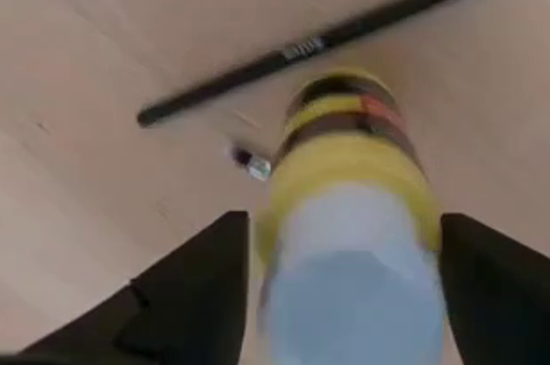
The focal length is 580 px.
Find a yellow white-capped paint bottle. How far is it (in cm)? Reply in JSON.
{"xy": [343, 224], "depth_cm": 8.4}
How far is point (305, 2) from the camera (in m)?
0.164
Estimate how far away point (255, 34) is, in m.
0.167
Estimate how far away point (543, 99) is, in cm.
16.9
